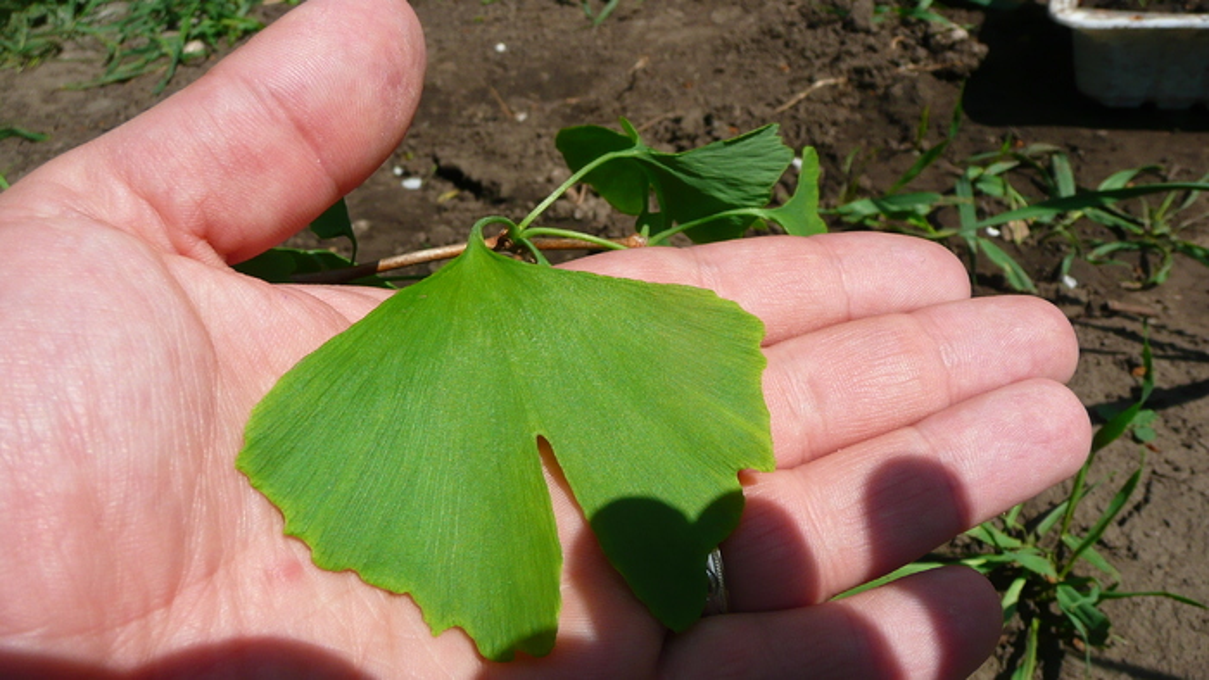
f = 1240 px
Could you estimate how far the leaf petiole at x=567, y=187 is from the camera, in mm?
It's 203 mm away.
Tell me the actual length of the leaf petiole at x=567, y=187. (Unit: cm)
I'd guess 2.5 cm.
